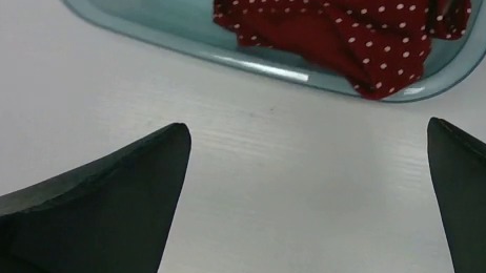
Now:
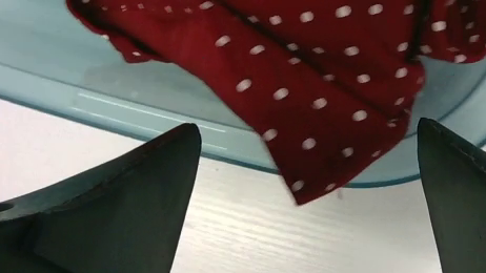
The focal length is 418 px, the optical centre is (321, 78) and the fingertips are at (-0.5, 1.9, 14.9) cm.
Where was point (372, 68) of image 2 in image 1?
[410, 34]
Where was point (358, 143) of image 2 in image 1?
[405, 68]
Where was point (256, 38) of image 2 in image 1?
[353, 20]
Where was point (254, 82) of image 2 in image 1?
[356, 38]
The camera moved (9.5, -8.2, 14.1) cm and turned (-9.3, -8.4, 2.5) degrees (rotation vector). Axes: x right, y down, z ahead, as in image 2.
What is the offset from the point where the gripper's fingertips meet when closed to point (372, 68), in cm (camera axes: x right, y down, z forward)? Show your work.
In image 1: (410, 34)
Lens distortion: small
Corrected for the turn = (410, 34) rotated by (9.3, 8.4, -2.5) degrees = (477, -46)
Parallax in y = -46 − 68 = -114 px
Pixels from centre = -46 − 78 = -124 px
Depth = (focal length × move down − pixels from centre × move ahead) / parallax = (418 × (-8.2) − (-124) × 14.1) / (-114) = (-3427.6 − (-1748.4)) / (-114) = -1679.2 / (-114) = 14.7 cm
Right of the camera = (x − centre x) × depth / focal length = (372 − 321) × 14.7 / 418 = 1.8 cm
Down from the camera = (y − centre y) × depth / focal length = (68 − 78) × 14.7 / 418 = -0.4 cm
From the fingertips = (right, down, depth) − fingertips = (1.8, -0.4, 14.7) − (-0.5, 1.9, 14.9) = (2.3, -2.3, -0.2) cm
If I closed now, would that point be between the fingertips? no
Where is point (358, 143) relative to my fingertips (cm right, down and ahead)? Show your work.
In image 1: (405, 68)
Lens distortion: small
Corrected for the turn = (405, 68) rotated by (9.3, 8.4, -2.5) degrees = (471, -8)
Parallax in y = -8 − 143 = -151 px
Pixels from centre = -8 − 78 = -86 px
Depth = (focal length × move down − pixels from centre × move ahead) / parallax = (418 × (-8.2) − (-86) × 14.1) / (-151) = (-3427.6 − (-1212.6)) / (-151) = -2215 / (-151) = 14.7 cm
Right of the camera = (x − centre x) × depth / focal length = (358 − 321) × 14.7 / 418 = 1.3 cm
Down from the camera = (y − centre y) × depth / focal length = (143 − 78) × 14.7 / 418 = 2.3 cm
From the fingertips = (right, down, depth) − fingertips = (1.3, 2.3, 14.7) − (-0.5, 1.9, 14.9) = (1.8, 0.4, -0.2) cm
If I closed now, would that point be between the fingertips? yes
